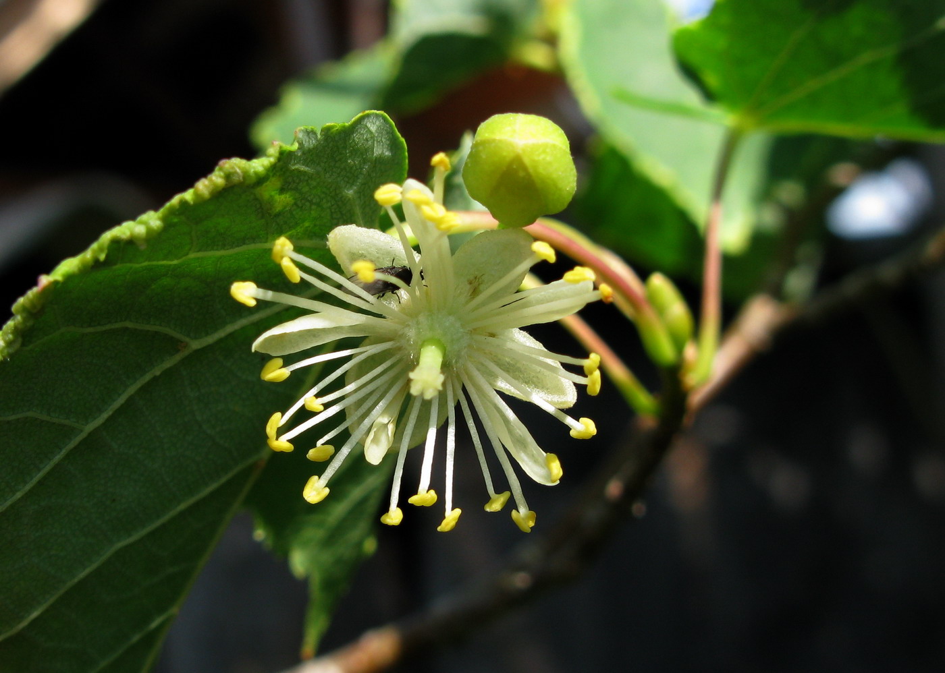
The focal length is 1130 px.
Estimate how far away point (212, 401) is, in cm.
5.4
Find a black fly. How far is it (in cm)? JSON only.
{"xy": [385, 284], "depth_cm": 5.4}
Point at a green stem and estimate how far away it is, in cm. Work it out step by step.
Position in the image: (713, 268)
Opposite edges: (701, 383), (730, 129)
Size in the image = √((730 - 701)² + (383 - 129)²) = 256 px
Physical size ≈ 1.5 cm
Depth = focal length × physical size / size in the image = 1130 × 1.5 / 256 = 6.6 cm
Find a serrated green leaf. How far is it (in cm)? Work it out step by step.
Position in the image: (320, 527)
Opposite edges: (304, 451), (311, 655)
Size in the image = √((311 - 304)² + (655 - 451)²) = 204 px
Physical size ≈ 1.1 cm
Depth = focal length × physical size / size in the image = 1130 × 1.1 / 204 = 6.1 cm
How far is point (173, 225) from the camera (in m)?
0.048
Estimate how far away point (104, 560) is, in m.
0.054
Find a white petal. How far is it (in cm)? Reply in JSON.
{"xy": [309, 332], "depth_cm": 5.1}
